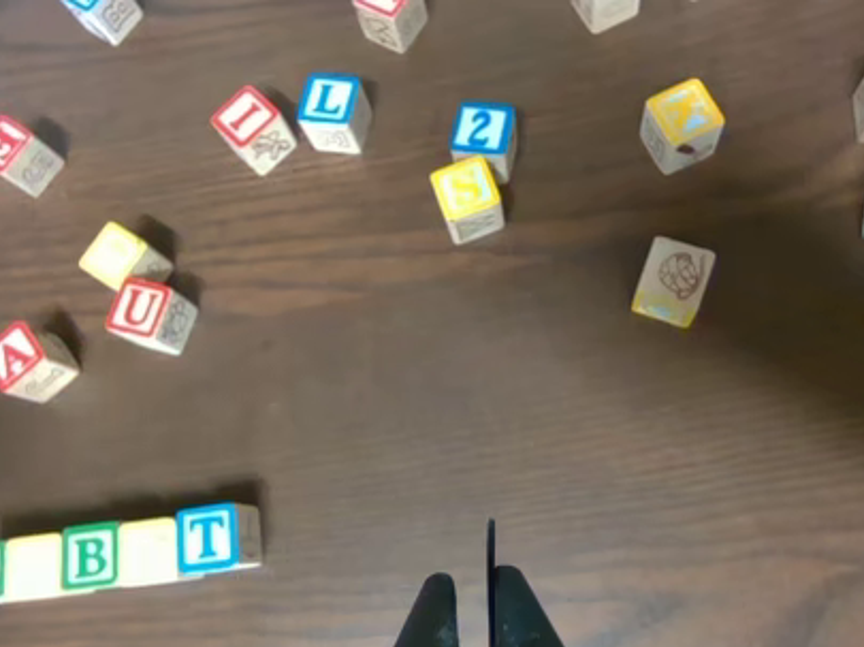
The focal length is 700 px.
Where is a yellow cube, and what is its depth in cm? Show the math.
Position in the image: (120, 257)
Edge pixels: (109, 287), (142, 242)
Span in the image = √((142 - 109)² + (287 - 242)²) = 56 px
Physical span ≈ 3.0 cm
Depth = focal length × physical span / span in the image = 700 × 3.0 / 56 = 37.5 cm
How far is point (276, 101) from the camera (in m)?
0.418
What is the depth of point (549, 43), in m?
0.404
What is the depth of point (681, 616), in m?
0.322
